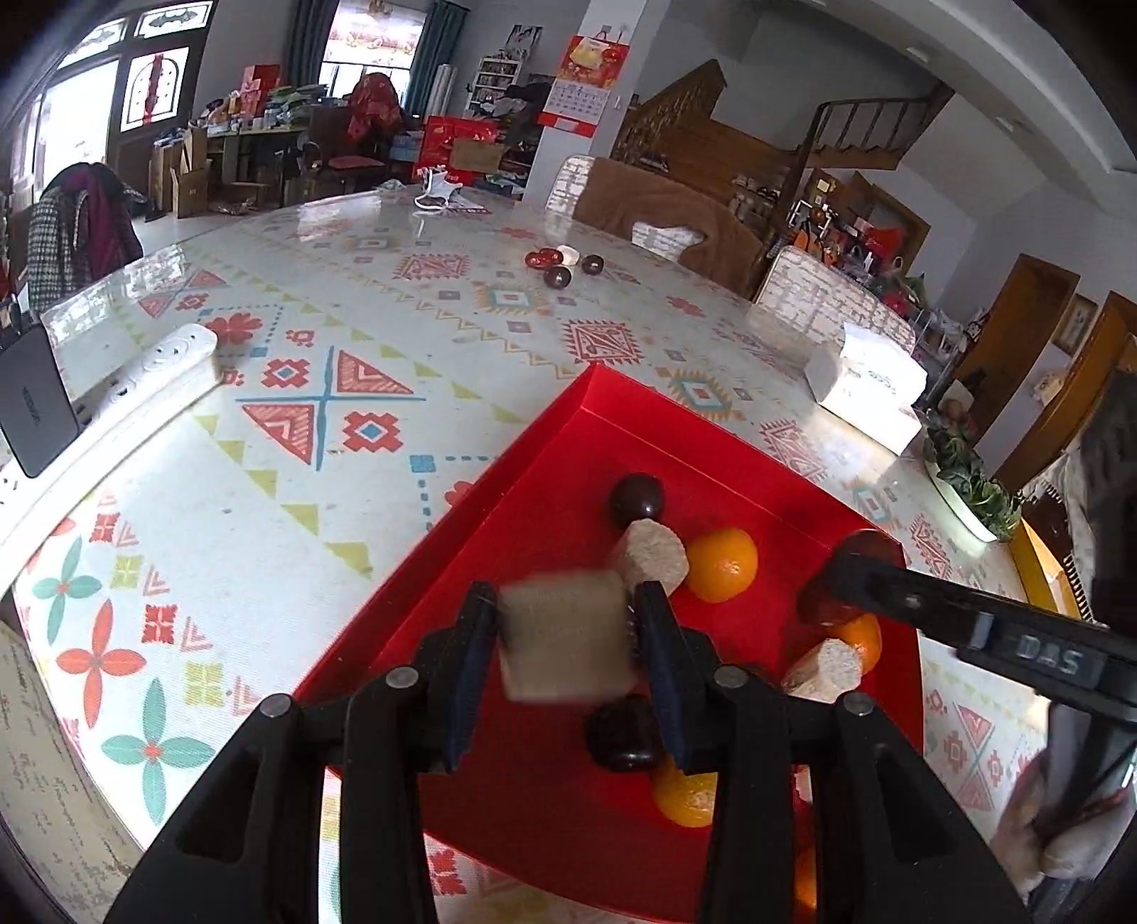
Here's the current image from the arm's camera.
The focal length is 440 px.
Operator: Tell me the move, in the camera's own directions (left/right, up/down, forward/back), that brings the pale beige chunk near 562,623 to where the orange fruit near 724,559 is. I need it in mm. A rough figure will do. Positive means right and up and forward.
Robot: (+67, +5, +61)
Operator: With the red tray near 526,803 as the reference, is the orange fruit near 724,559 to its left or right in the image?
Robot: right
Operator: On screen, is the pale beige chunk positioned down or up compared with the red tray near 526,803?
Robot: up
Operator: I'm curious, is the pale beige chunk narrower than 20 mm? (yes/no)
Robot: no
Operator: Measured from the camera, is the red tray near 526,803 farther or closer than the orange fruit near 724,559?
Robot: closer
